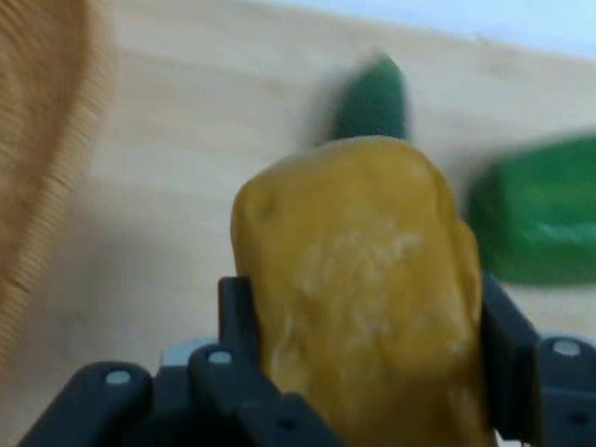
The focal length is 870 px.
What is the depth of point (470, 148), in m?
0.460
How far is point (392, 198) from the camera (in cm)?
17.6
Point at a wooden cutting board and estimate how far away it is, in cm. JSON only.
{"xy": [171, 164], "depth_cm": 44.4}
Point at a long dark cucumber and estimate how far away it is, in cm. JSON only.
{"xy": [376, 97], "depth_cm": 44.5}
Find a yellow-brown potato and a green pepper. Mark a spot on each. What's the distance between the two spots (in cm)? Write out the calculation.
Yellow-brown potato: pixel (367, 280), depth: about 16.9 cm
Green pepper: pixel (577, 206), depth: about 39.2 cm
Offset across the image: about 13.3 cm
Depth offset = 39.2 - 16.9 = 22.3 cm
Total distance = sqrt(offset across the image^2 + depth offset^2) = sqrt(13.3^2 + 22.3^2) = 26.0 cm
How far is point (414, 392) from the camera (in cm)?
16.5
